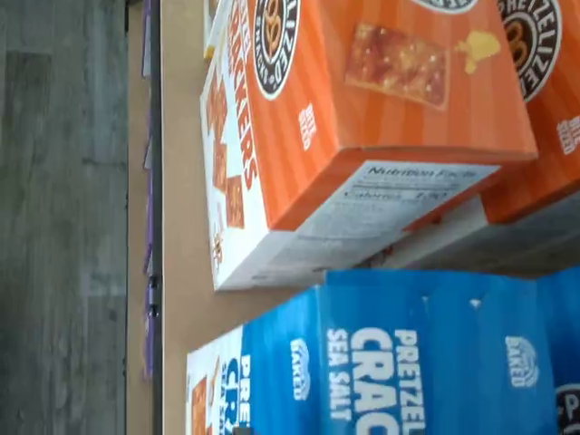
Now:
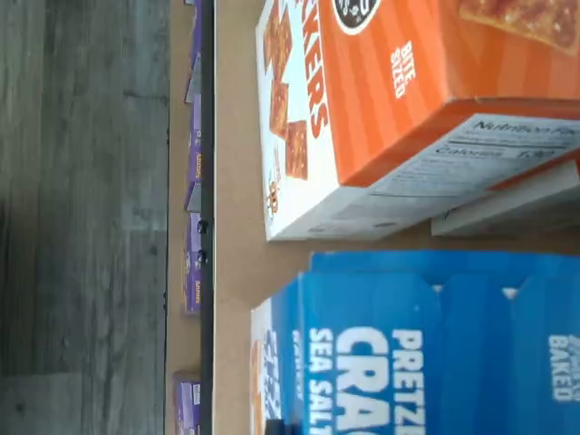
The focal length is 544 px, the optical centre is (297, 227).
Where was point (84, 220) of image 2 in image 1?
[41, 288]
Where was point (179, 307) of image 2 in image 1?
[139, 372]
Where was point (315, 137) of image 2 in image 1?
[248, 188]
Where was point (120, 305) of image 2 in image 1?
[77, 374]
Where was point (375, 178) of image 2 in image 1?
[299, 222]
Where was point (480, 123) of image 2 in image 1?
[373, 169]
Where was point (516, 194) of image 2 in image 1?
[437, 236]
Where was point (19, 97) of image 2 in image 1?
out of view
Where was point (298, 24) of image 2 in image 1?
[231, 91]
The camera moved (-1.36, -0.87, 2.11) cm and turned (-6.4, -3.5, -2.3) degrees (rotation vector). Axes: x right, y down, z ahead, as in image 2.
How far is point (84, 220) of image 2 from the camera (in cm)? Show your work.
Match in image 1: (41, 288)
Lens distortion: small
Corrected for the turn = (41, 288) rotated by (6.4, 3.5, 2.3) degrees = (81, 217)
Parallax in x = 81 - 84 = -3 px, too small to triangulate
Depth: about 98.5 cm
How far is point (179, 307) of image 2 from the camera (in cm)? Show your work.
Match in image 1: (139, 372)
Lens distortion: small
Corrected for the turn = (139, 372) rotated by (6.4, 3.5, 2.3) degrees = (173, 301)
Parallax in x = 173 - 179 = -6 px, too small to triangulate
Depth: about 92.8 cm
